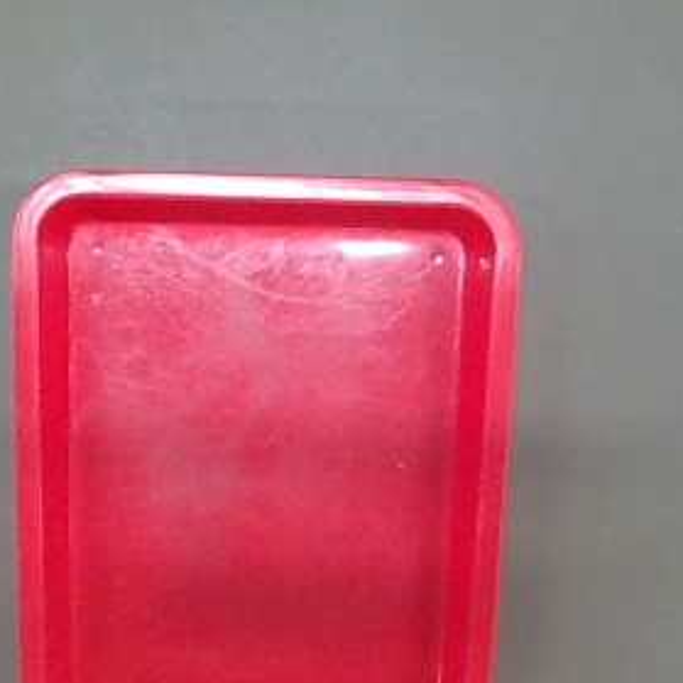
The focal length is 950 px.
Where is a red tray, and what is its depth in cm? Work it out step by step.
Location: (268, 363)
Edges: (17, 469), (502, 481)
Apparent span = √((502 − 17)² + (481 − 469)²) = 485 px
Real span ≈ 26.1 cm
Depth = focal length × real span ÷ apparent span = 950 × 26.1 ÷ 485 = 51.1 cm
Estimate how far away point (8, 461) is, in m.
0.541
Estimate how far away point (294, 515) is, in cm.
54.2
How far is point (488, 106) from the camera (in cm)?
50.3
